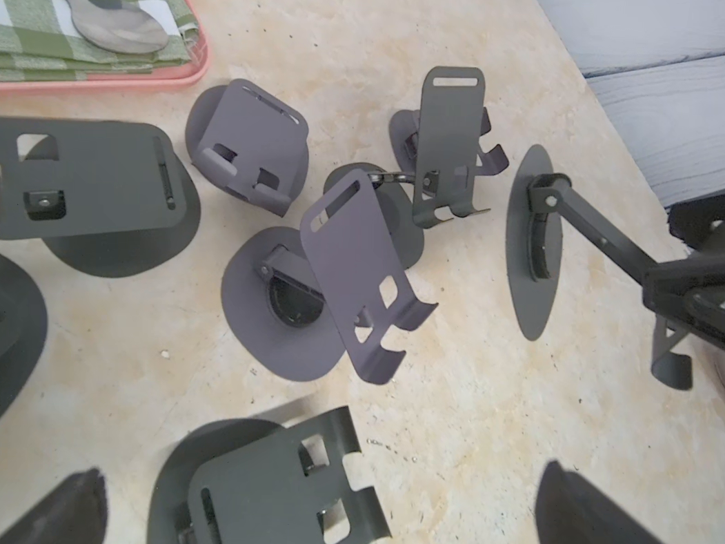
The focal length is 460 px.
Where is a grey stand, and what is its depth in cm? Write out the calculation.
Location: (98, 194)
Endpoints: (73, 267), (97, 121)
Apparent size = sqrt((97 - 73)^2 + (267 - 121)^2) = 148 px
Real size ≈ 6.7 cm
Distance from the camera = focal length * real size / apparent size = 460 * 6.7 / 148 = 20.8 cm
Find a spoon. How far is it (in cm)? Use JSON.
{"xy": [112, 21], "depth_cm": 25.6}
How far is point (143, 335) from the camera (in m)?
0.216
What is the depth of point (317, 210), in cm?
20.1
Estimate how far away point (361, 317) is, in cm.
22.7
